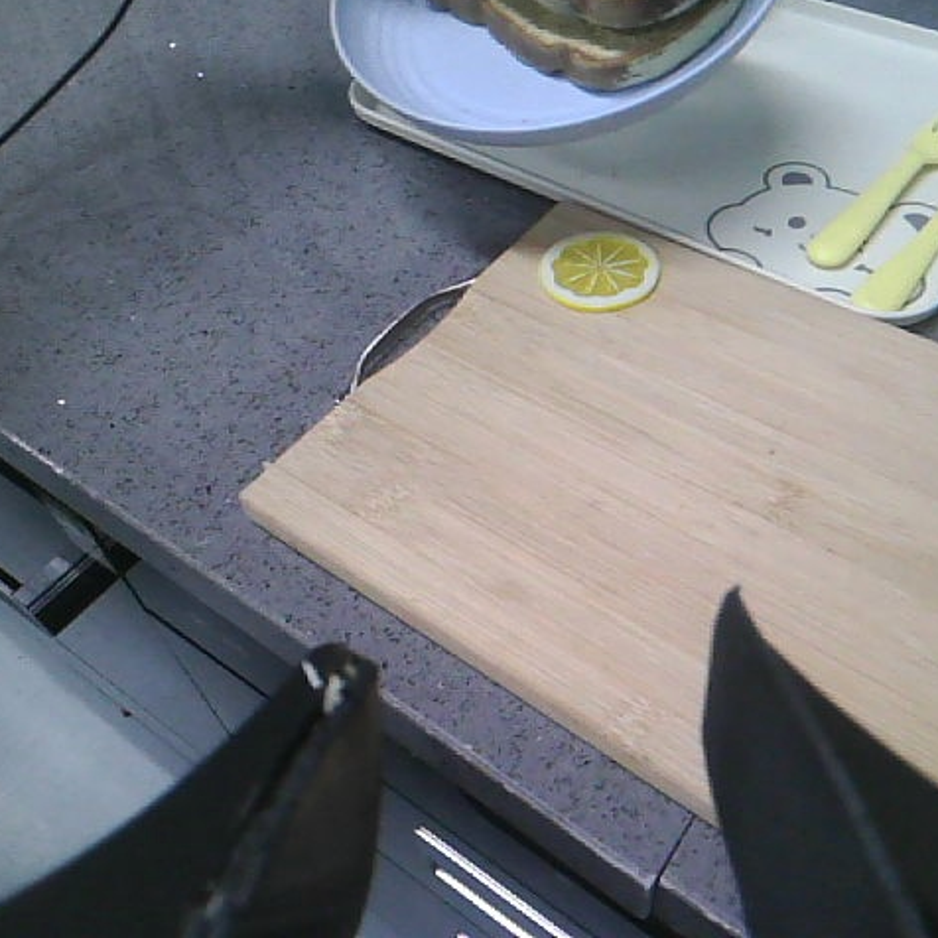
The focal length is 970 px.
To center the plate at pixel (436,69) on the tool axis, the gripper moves 47 millimetres to the left and 74 millimetres up.
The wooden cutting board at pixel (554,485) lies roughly 279 millimetres from the fingertips.
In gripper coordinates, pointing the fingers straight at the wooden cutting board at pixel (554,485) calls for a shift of 11 millimetres to the right and 84 millimetres down.
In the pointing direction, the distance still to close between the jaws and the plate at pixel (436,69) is 431 millimetres.
